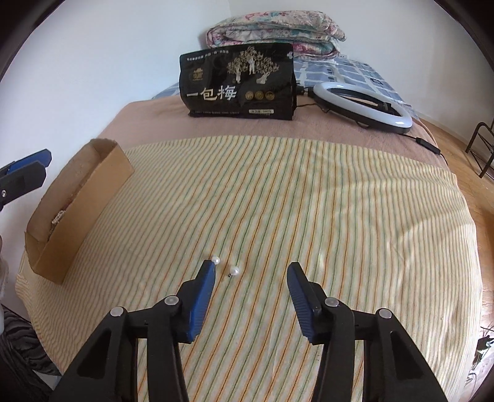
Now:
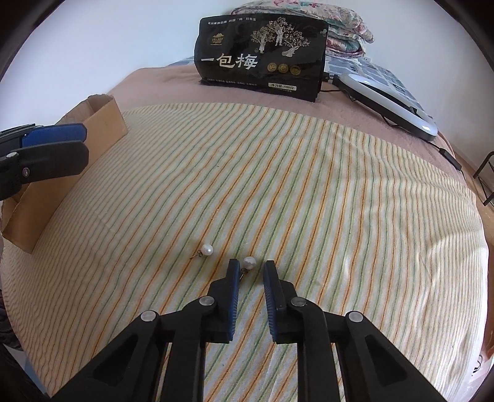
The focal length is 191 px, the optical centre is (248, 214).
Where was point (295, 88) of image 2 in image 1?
[272, 111]
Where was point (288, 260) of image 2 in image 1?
[275, 261]
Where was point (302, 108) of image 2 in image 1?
[280, 129]
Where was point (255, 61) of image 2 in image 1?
[234, 91]
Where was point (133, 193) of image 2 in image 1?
[152, 225]
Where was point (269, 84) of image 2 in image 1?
[249, 111]
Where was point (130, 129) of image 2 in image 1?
[135, 168]
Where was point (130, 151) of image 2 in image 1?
[141, 189]
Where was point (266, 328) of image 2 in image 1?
[264, 311]
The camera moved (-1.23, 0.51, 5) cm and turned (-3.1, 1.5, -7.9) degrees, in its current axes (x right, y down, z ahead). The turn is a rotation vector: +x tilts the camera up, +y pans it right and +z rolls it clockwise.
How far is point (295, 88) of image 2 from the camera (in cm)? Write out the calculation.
Same point in image 1: (272, 111)
Lens distortion: too large to triangulate
Depth ≈ 25.0 cm
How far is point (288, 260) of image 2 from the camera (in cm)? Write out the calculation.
Same point in image 1: (275, 261)
Lens distortion: small
Without the rotation = (275, 261) rotated by (3.1, -1.5, 7.9) degrees = (264, 253)
Disparity in x = 264 - 288 = -24 px
Pixels from centre = 264 - 248 = 16 px
Depth = (focal length * move right - pixels from centre * move ahead) / disparity = (191 * (-1.23) - 16 * 5) / (-24) = (-234.93 - 80) / (-24) = -314.93 / (-24) = 13.1 cm
